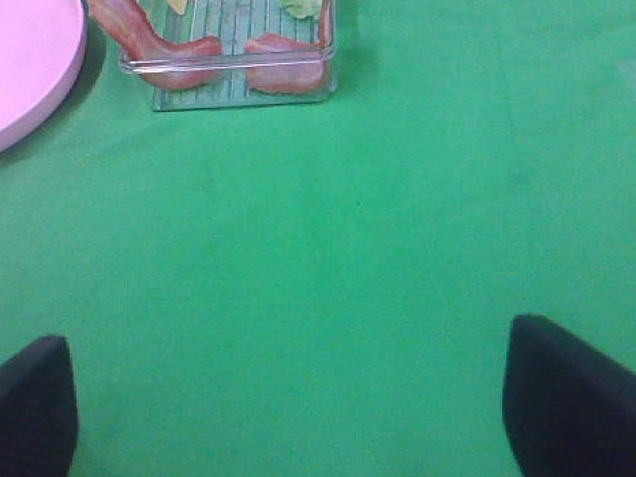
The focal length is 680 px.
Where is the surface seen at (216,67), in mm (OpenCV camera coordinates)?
(-60, -102, 398)

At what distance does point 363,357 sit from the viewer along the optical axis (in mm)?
344

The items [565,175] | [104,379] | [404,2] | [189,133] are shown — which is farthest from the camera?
[404,2]

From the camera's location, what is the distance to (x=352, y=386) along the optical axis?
13.28 inches

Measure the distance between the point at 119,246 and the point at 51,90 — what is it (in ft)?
0.387

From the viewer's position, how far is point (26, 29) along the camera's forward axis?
0.476m

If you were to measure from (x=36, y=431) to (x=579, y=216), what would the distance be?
1.092 feet

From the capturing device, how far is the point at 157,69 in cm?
40.3

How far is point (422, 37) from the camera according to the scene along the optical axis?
455mm

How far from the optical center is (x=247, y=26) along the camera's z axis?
47.0 cm

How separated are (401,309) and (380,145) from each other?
0.107 meters

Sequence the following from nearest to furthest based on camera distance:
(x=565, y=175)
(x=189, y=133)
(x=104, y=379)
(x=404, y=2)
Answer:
(x=104, y=379) → (x=565, y=175) → (x=189, y=133) → (x=404, y=2)

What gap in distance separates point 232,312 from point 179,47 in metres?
0.188

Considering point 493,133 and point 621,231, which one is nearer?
point 621,231

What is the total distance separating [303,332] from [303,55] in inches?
6.32

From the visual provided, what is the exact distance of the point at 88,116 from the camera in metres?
0.438

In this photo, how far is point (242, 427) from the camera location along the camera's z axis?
0.331 metres

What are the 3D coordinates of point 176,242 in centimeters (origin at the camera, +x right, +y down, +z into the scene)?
(-8.0, 0.2, 38.4)

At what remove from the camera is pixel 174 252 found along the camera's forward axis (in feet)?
1.251

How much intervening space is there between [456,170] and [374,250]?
71 millimetres

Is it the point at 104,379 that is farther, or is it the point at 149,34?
the point at 149,34

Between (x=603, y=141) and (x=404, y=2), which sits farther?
(x=404, y=2)

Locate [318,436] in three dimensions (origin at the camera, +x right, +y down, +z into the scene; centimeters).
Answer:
(0.0, 9.2, 32.7)
